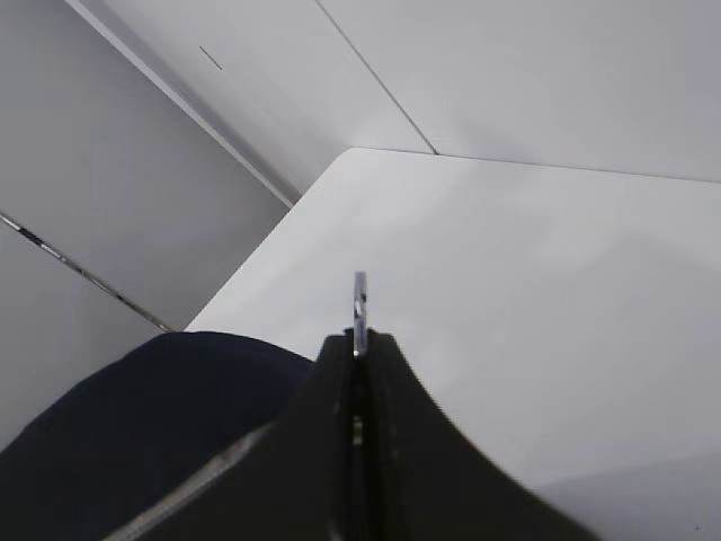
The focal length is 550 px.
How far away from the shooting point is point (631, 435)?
28.0cm

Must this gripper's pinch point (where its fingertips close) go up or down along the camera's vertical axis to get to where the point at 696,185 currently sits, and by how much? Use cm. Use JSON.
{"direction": "up", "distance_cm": 6.6}

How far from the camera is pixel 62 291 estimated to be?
3.882 feet

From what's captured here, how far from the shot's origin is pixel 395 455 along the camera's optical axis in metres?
0.073

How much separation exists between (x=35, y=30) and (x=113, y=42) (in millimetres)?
138

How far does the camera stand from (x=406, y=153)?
0.639m

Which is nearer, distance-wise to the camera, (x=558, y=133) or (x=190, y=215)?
(x=558, y=133)

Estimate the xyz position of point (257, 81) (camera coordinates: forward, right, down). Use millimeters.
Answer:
(812, -155, -246)

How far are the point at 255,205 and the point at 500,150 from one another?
3.100 ft

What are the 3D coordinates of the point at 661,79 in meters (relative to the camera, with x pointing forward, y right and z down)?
(0.306, 0.164, -0.093)

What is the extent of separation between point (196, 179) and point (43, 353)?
0.490 metres

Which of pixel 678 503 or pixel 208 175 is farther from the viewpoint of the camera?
pixel 208 175

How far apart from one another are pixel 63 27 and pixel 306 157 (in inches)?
22.83

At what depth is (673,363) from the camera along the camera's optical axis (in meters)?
0.290

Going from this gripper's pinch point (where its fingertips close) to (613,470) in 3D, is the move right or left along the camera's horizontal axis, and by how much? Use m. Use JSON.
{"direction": "right", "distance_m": 0.125}

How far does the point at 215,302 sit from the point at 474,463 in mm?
681

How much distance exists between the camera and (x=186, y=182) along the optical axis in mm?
1263

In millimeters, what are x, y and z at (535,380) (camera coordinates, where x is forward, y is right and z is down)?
(336, 105, 79)

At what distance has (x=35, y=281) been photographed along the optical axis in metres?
1.156

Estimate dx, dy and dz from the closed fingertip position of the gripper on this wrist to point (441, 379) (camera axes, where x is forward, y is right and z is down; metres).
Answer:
(0.264, 0.055, 0.065)

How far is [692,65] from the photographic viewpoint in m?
0.284

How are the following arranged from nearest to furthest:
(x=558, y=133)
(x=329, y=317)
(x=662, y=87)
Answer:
(x=662, y=87) < (x=558, y=133) < (x=329, y=317)

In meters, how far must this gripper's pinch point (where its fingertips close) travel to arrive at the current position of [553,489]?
0.217

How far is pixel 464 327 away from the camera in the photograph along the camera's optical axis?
402mm

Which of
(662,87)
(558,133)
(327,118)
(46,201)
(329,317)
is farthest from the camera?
(46,201)

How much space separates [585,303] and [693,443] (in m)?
0.106

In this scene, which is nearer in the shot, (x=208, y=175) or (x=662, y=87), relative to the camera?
(x=662, y=87)
